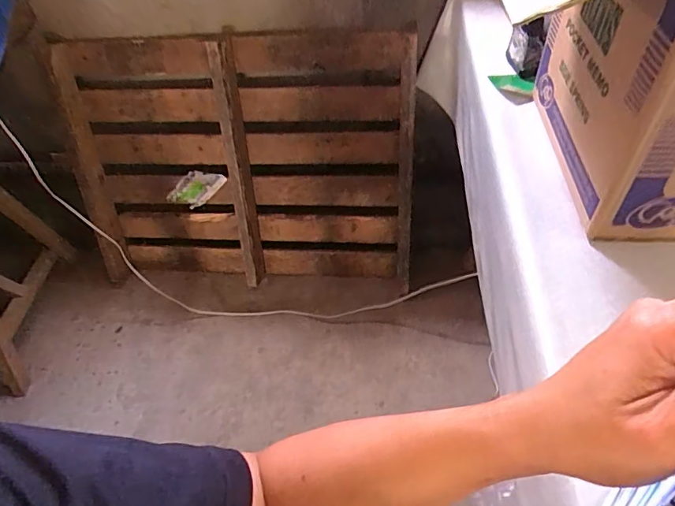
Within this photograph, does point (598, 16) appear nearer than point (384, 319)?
Yes

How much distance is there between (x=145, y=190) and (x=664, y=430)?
1.469 meters

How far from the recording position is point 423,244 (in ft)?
4.989

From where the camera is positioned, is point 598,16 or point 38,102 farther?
point 38,102

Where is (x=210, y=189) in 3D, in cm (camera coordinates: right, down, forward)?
(-37.6, -18.9, 140.6)

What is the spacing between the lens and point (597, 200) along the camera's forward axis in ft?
1.614

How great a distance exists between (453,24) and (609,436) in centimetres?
103.6

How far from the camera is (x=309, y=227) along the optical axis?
4.689ft

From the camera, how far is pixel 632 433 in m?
0.168

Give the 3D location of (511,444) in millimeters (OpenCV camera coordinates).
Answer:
(78, 85, 211)

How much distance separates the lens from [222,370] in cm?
134.5

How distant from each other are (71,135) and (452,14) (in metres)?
1.065

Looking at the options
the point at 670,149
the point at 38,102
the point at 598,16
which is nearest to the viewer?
the point at 670,149

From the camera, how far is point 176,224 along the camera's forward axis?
1.480 m

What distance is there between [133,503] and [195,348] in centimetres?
119.0

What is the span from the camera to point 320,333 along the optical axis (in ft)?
4.589

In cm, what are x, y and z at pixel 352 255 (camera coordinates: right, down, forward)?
(4.8, 0.9, 147.5)

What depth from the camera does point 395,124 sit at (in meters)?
1.276

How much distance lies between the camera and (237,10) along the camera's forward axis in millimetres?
1219

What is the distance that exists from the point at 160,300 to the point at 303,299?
1.452 feet

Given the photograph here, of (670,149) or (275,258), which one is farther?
(275,258)

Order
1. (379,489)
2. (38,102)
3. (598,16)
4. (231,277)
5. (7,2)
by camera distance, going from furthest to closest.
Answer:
(231,277), (38,102), (7,2), (598,16), (379,489)

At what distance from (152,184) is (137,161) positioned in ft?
0.246
